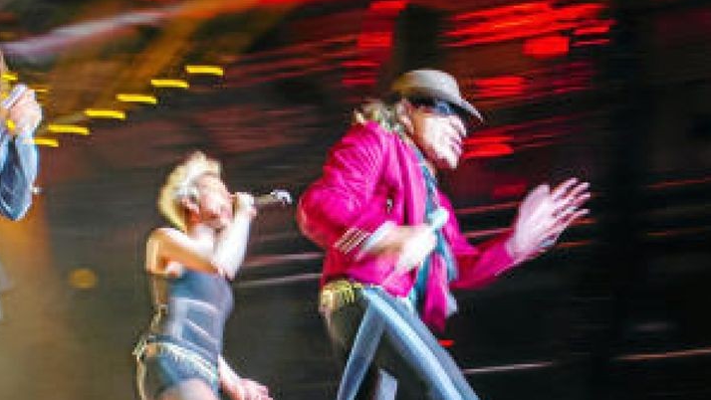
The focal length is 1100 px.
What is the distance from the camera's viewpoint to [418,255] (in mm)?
3357

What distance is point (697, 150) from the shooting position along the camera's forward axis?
4.29m

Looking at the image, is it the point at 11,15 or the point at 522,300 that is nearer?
the point at 522,300

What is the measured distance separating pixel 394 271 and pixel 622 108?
4.77 feet

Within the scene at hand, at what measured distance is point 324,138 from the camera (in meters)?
4.88

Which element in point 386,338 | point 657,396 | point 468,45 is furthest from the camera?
point 468,45

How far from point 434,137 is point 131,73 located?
2.00m

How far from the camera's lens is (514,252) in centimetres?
366

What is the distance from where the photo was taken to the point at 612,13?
4478 mm

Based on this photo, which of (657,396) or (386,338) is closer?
(386,338)

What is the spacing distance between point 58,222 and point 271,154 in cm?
102

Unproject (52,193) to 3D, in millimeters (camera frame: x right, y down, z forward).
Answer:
(-1379, -29, 4955)

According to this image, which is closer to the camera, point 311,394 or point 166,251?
point 166,251

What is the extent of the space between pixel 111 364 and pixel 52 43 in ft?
5.35

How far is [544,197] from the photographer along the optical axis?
12.4 feet

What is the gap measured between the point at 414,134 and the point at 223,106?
1509mm

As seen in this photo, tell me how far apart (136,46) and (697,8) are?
2.54 meters

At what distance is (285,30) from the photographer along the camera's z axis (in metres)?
5.08

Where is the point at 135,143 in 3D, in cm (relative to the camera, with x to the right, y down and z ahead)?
(-101, -26, 502)

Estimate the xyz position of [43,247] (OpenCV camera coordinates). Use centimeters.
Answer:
(-140, 21, 488)

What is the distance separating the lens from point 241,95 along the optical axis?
5.03 m

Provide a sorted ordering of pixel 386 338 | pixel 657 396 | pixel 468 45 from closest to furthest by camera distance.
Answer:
1. pixel 386 338
2. pixel 657 396
3. pixel 468 45

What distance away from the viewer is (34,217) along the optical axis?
4931 mm
